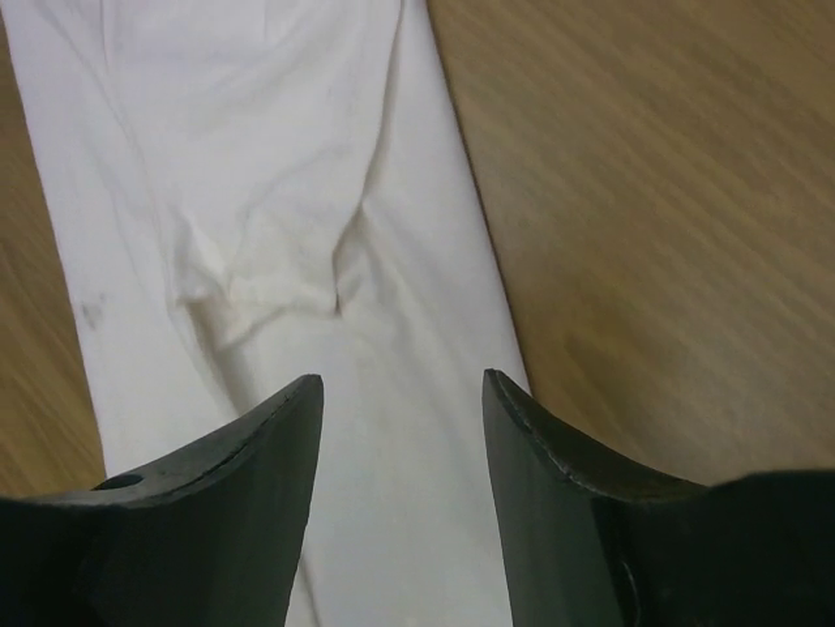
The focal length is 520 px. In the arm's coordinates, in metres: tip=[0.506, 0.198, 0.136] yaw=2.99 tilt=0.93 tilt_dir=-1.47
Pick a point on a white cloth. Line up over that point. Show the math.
White cloth: pixel (262, 199)
Spot straight below the gripper: (473, 362)
Gap right in the picture: about -0.110 m
Gap up in the picture: about 0.084 m
Picture right, in the arm's axes = (cos(yaw), sin(yaw)) = (cos(2.99), sin(2.99)) = (-0.989, 0.151)
Picture up, in the arm's axes = (-sin(yaw), cos(yaw)) = (-0.151, -0.989)
Move = gap right * picture right + gap up * picture up = -0.110 * (-0.989, 0.151) + 0.084 * (-0.151, -0.989) = (0.096, -0.100) m
New position = tip + move = (0.506, 0.198) + (0.096, -0.100) = (0.602, 0.098) m
Length of the move = sqrt(0.096^2 + (-0.100)^2) = 0.139 m
Lined up already (within 0.02 m)? 0.139 >= 0.02, so no
